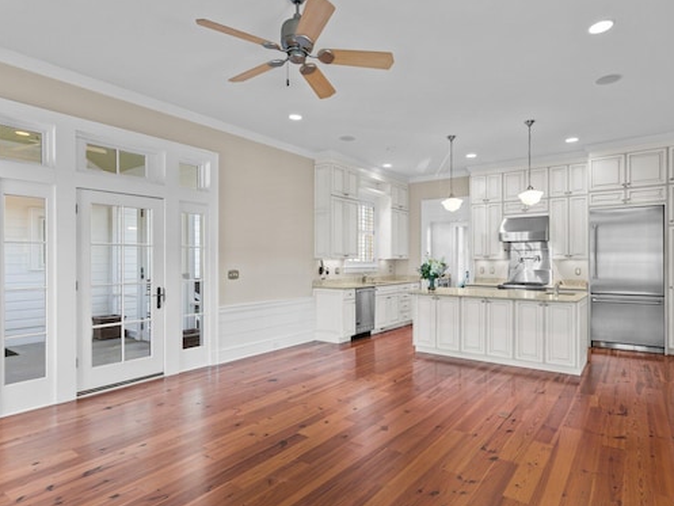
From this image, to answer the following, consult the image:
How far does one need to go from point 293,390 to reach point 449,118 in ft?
11.9

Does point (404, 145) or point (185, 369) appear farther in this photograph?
point (404, 145)

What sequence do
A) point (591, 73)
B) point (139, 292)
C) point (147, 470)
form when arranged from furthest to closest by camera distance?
1. point (139, 292)
2. point (591, 73)
3. point (147, 470)

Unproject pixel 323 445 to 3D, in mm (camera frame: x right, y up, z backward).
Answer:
(-89, -1352, -2890)

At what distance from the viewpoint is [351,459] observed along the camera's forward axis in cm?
268

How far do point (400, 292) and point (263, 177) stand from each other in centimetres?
341

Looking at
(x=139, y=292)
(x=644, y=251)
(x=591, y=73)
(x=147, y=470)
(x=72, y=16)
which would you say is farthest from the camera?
(x=644, y=251)

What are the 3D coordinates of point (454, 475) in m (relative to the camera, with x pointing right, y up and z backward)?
(0.72, -1.34, -2.43)

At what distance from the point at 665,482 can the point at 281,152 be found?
5.54 m

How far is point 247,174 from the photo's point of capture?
570 centimetres

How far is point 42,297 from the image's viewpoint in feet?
12.8

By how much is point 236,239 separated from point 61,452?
3.06 meters

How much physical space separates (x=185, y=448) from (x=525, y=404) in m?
2.81

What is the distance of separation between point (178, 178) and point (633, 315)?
20.7 ft

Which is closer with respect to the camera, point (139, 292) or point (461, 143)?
point (139, 292)

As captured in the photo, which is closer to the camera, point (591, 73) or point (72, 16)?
point (72, 16)

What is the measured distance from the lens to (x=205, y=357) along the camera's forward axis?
16.9 feet

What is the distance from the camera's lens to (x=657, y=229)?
5444mm

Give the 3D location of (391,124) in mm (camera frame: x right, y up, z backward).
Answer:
(704, 1644, -5271)

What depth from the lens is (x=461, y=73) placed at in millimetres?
3794

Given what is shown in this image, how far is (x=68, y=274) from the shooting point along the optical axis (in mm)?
3985

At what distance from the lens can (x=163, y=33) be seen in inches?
130

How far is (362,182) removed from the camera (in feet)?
25.2
